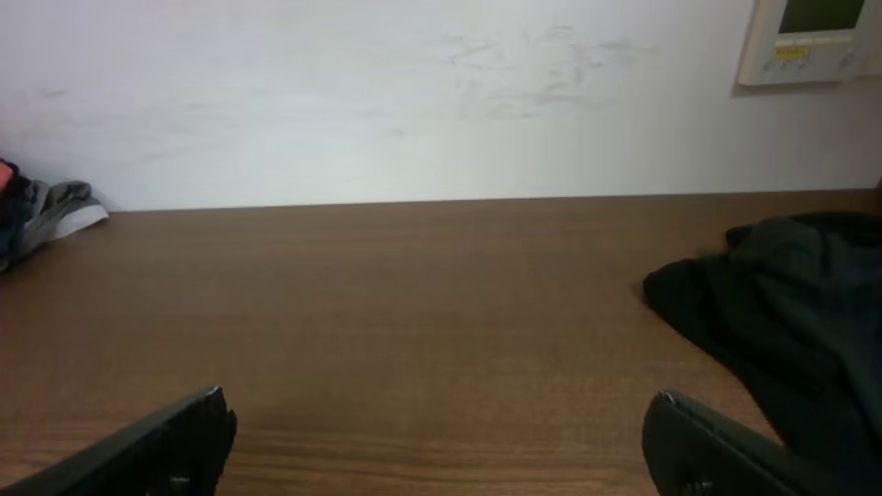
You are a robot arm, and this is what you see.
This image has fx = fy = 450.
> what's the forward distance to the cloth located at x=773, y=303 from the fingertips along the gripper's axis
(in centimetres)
around 23.8 cm
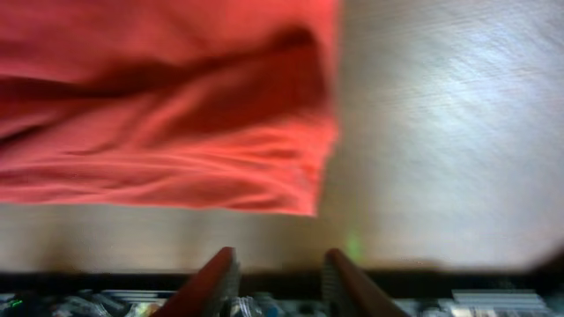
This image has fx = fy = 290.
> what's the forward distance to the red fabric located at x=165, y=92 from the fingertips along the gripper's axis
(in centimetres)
around 8.6 cm
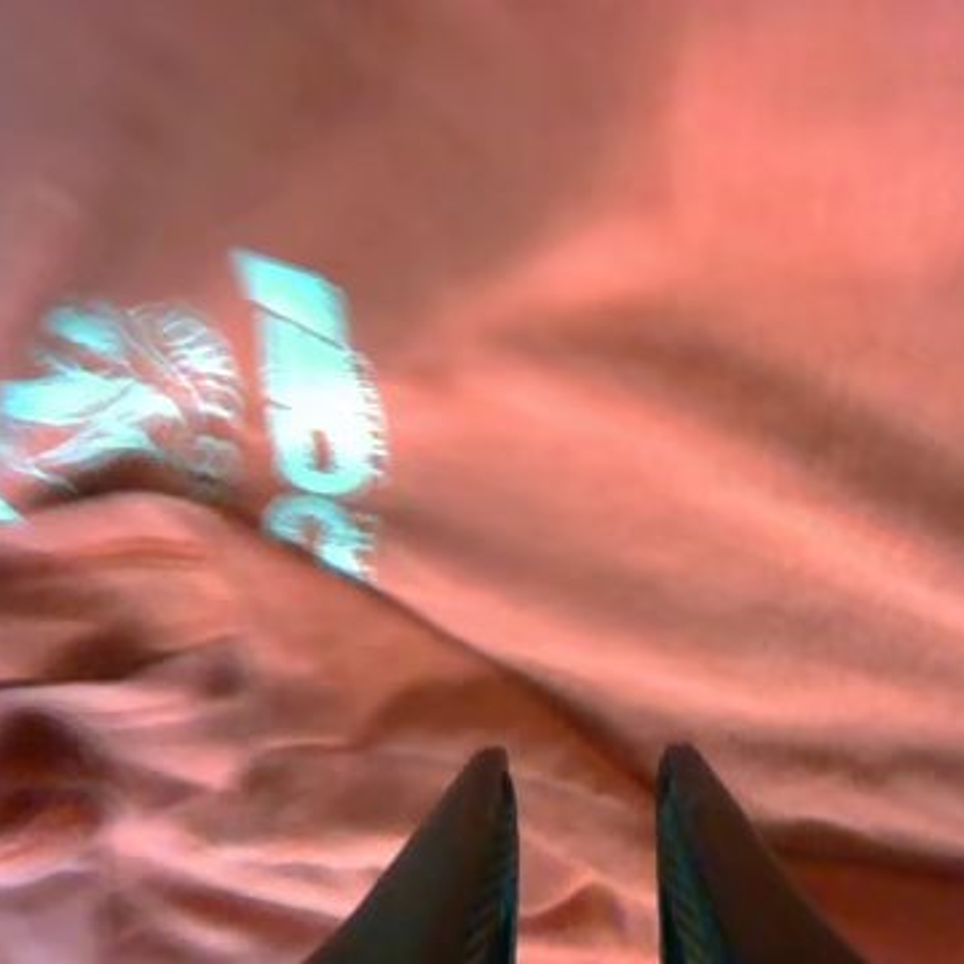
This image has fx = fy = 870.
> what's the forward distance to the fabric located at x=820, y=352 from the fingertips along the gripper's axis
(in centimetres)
around 5.5 cm
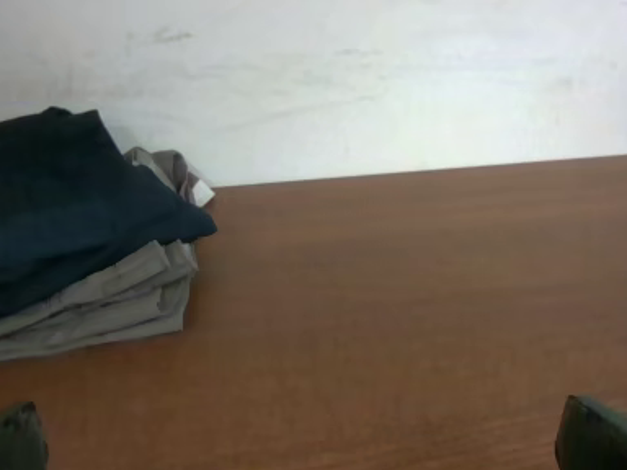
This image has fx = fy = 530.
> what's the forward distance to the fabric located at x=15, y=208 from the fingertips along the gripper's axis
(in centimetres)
around 34.1 cm
